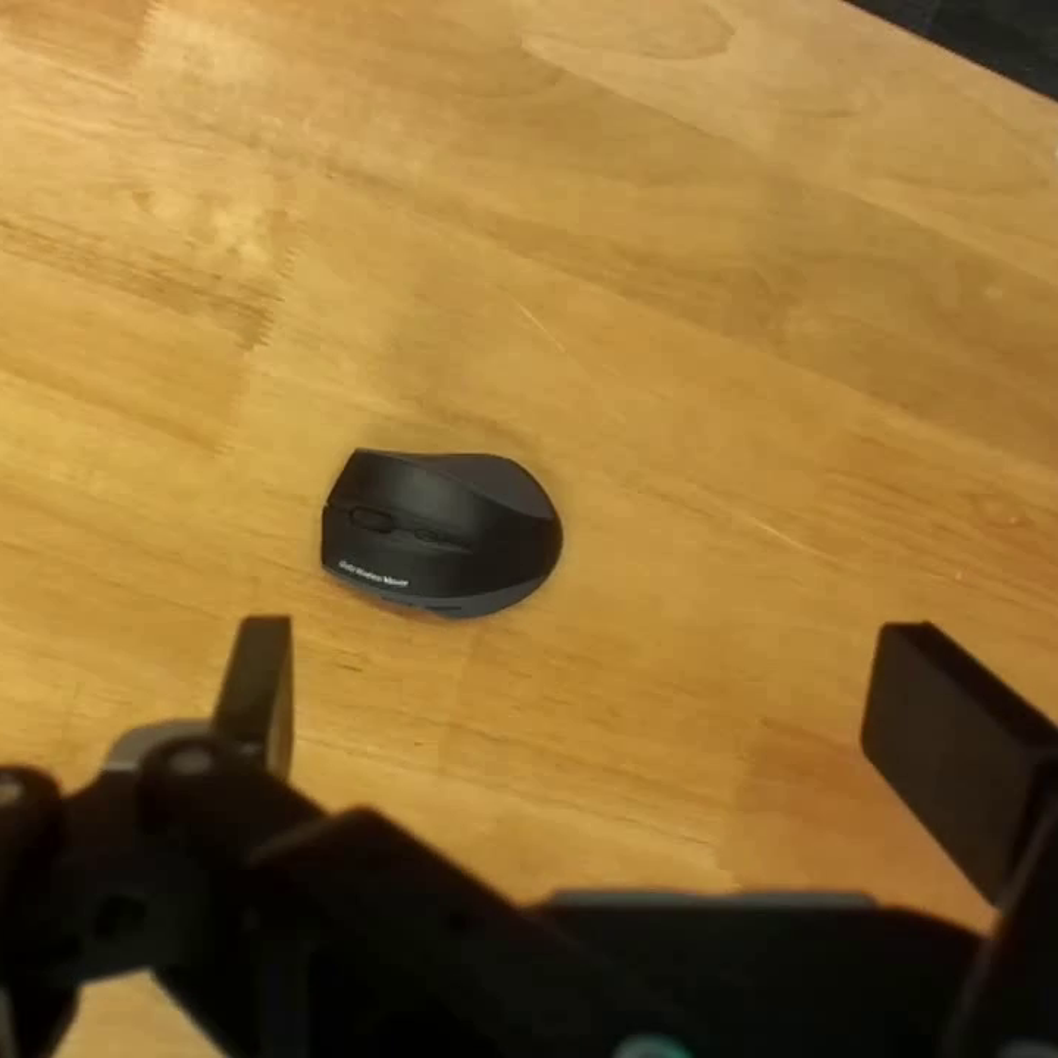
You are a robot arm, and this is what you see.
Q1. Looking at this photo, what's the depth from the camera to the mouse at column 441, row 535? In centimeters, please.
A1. approximately 43.4 centimeters

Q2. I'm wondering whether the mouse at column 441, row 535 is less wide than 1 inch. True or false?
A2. false

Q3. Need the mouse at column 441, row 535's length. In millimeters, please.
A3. approximately 105 millimeters

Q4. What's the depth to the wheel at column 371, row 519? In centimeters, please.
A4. approximately 43.6 centimeters

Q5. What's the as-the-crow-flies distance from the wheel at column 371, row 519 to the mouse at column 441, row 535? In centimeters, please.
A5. approximately 2.9 centimeters

